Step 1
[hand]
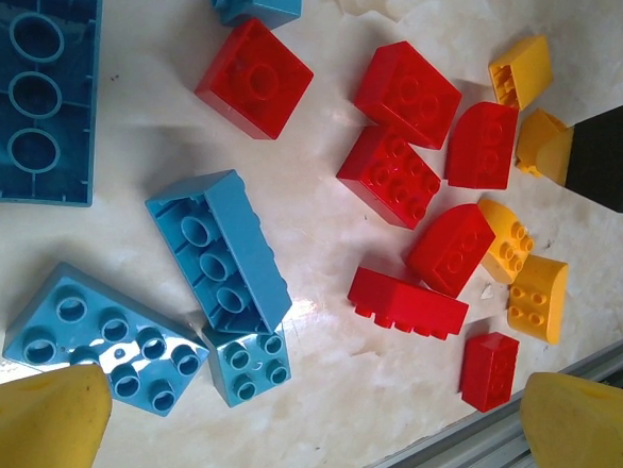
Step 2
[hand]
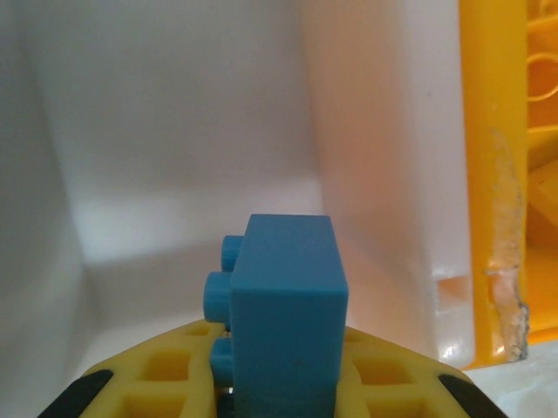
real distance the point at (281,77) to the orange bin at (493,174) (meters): 0.088
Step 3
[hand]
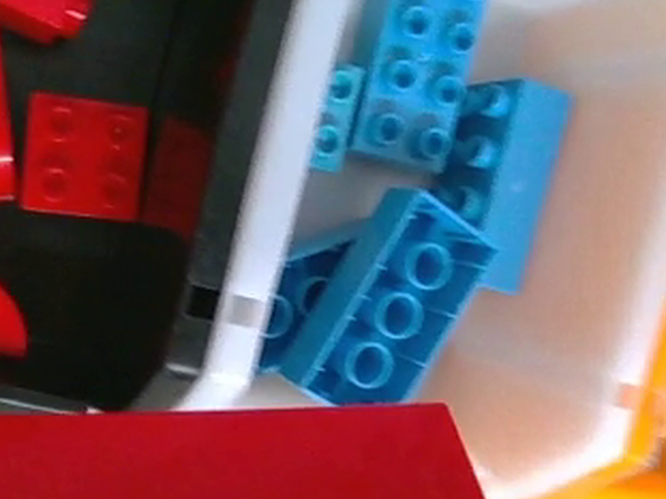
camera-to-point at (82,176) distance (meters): 0.223
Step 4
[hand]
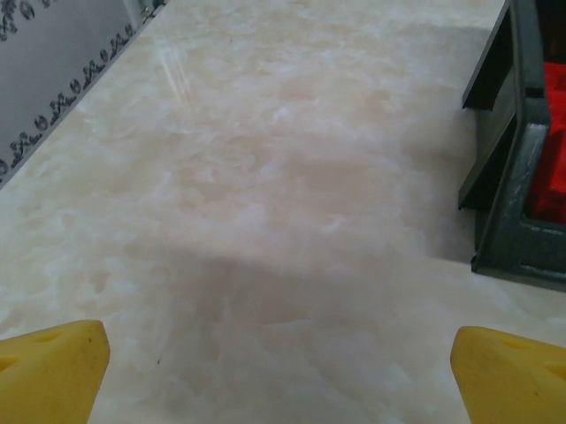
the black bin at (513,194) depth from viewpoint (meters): 0.137
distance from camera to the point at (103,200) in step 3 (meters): 0.226
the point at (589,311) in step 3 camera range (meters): 0.249
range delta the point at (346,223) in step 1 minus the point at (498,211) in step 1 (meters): -0.048
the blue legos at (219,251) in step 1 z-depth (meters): 0.159
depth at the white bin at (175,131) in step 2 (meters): 0.129
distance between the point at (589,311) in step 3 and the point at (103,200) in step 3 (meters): 0.139
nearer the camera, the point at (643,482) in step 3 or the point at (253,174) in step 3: point at (253,174) in step 3
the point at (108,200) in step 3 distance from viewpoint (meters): 0.226
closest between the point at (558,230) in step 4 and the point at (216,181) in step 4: point at (558,230) in step 4
